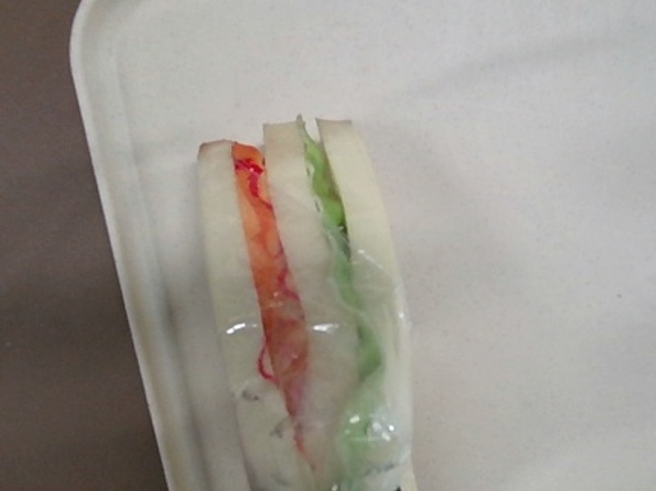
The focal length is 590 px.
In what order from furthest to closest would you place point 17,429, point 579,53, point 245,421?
1. point 17,429
2. point 579,53
3. point 245,421

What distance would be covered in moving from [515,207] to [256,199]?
98 mm

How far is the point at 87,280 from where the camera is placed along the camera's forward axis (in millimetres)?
220

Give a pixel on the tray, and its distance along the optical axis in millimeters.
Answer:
(621,213), 209 millimeters

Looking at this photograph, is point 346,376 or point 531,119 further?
point 531,119

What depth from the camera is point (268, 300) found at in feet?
0.48

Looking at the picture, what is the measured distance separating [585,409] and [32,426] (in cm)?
20.9

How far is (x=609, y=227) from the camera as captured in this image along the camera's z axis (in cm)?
20.9

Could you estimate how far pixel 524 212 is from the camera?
210 mm

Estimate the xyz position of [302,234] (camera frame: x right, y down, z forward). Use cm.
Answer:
(-0.6, -0.3, 15.5)

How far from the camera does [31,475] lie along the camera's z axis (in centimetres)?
22.8

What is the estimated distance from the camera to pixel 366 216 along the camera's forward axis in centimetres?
15.8

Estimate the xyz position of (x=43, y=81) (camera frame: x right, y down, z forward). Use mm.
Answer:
(-96, -56, 213)

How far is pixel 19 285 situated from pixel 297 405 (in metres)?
0.14

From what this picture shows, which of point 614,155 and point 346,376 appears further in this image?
point 614,155

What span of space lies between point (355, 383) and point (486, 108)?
0.12m

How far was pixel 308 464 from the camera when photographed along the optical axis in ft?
0.41

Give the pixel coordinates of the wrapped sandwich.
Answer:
(305, 350)

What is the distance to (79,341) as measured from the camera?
222mm
